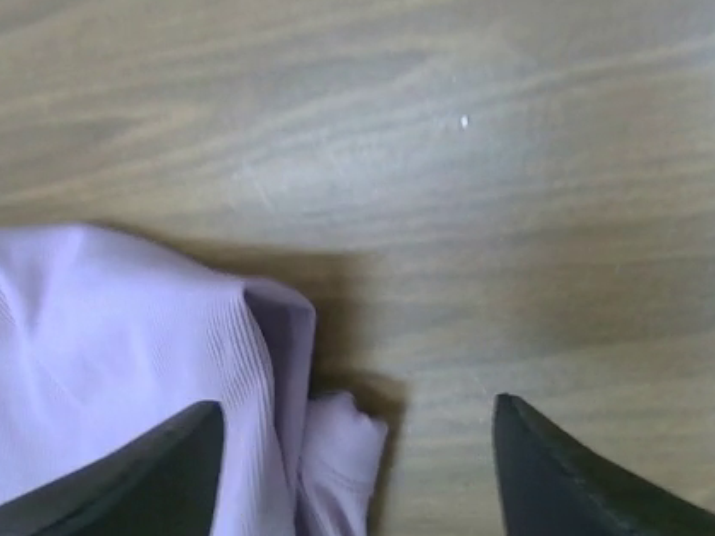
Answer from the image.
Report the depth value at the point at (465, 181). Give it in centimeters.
18.9 centimeters

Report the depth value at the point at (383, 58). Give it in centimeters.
19.2 centimeters

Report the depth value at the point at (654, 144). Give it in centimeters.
16.8 centimeters

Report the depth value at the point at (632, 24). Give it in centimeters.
16.5 centimeters

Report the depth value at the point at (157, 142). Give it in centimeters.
22.8 centimeters

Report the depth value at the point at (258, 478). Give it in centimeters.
20.4 centimeters

